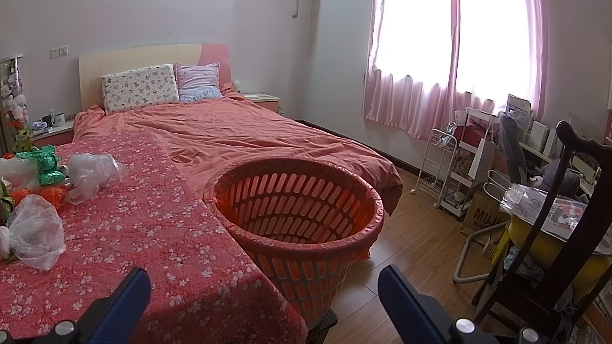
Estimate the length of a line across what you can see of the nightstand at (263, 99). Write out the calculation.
Real size ≈ 33.9 cm
Edge pixels: (249, 94), (279, 106)
Size in the image = √((279 − 249)² + (106 − 94)²) = 32 px
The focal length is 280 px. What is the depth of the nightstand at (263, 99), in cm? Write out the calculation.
Depth = focal length × real size / size in the image = 280 × 33.9 / 32 = 296.6 cm
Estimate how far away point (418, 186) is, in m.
2.134
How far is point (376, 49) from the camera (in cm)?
229.8
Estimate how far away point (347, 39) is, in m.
2.587
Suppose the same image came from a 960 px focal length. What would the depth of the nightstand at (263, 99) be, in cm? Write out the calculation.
Depth = focal length × real size / size in the image = 960 × 33.9 / 32 = 1017.0 cm
